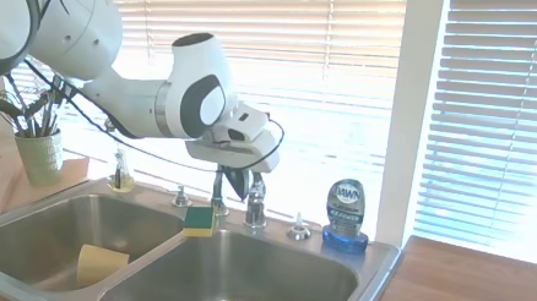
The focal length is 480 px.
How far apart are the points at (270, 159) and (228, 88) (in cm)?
14.0
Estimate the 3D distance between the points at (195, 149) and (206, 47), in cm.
23.9
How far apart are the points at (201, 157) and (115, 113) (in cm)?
23.7
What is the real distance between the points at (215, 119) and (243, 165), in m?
0.154
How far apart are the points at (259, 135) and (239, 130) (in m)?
0.040
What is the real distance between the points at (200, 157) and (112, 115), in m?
0.237
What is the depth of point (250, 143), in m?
0.812
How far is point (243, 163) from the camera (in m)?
0.873
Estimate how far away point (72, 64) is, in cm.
54.4
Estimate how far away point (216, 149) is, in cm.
89.6
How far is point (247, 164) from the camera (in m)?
0.868
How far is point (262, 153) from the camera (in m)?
0.819
